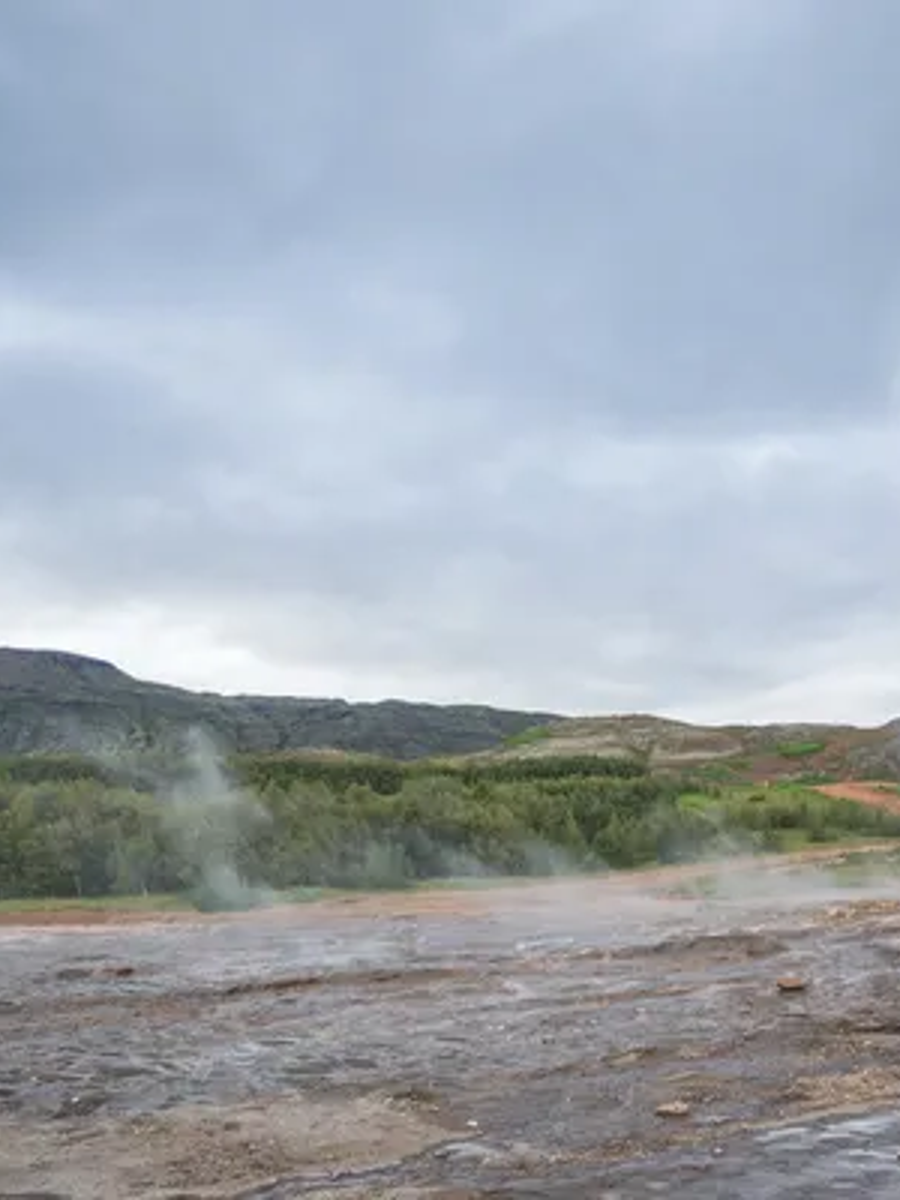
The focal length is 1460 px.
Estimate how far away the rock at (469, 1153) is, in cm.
844.9
